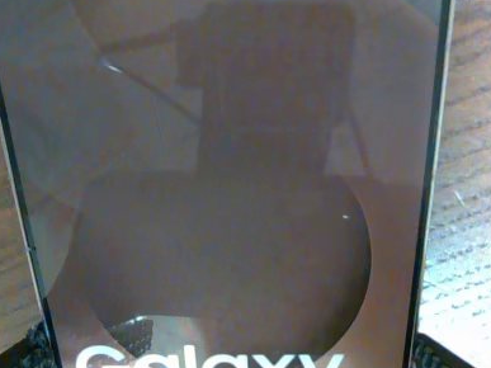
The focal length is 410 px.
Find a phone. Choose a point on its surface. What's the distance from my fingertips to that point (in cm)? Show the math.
Where the fingertips would meet: at (230, 359), depth ≈ 9.5 cm
Phone: at (221, 111), depth ≈ 7.5 cm
Forward = object depth − fingertip depth = 7.5 − 9.5 = -2.0 cm
Right of the fingertips ≈ -0.1 cm
Down from the fingertips ≈ -5.2 cm
Total distance = √(forward² + right² + down²) = √((-2.0)² + (-0.1)² + (-5.2)²) = 5.6 cm
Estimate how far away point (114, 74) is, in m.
0.074
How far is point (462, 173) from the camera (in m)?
0.081
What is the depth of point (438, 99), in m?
0.076
